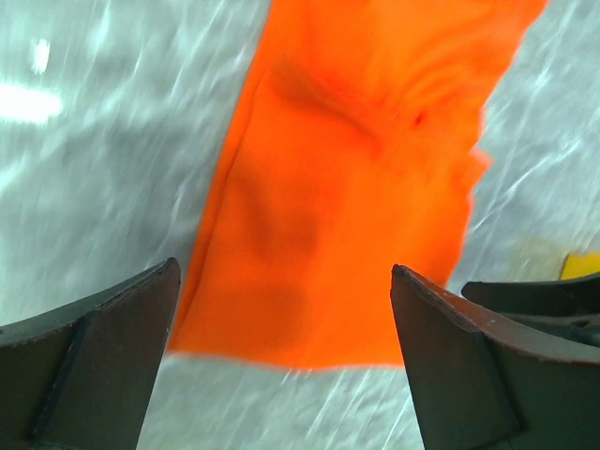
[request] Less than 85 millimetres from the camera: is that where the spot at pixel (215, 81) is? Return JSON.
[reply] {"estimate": false}
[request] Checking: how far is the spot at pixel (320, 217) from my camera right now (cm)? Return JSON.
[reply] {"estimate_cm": 23.7}
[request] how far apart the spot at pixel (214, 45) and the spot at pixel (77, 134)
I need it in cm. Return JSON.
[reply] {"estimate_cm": 8.4}
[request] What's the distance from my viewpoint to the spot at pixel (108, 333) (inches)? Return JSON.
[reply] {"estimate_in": 3.8}
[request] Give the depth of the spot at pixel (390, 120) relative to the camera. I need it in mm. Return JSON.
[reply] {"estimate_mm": 248}
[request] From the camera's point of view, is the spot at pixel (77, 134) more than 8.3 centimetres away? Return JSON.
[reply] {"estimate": true}
